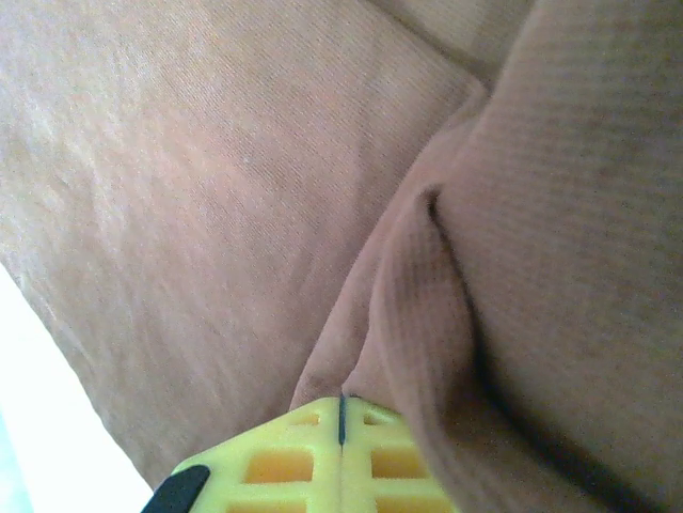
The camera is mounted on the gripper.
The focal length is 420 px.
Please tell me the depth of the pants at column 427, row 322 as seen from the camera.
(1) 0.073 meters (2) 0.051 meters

(1)

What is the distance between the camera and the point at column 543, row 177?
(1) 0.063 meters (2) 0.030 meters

(1)

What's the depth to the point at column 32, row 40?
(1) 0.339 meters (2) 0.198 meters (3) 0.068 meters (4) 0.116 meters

(2)

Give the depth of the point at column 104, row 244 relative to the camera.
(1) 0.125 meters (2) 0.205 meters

(2)

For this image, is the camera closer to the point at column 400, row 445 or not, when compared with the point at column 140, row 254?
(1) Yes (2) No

(1)

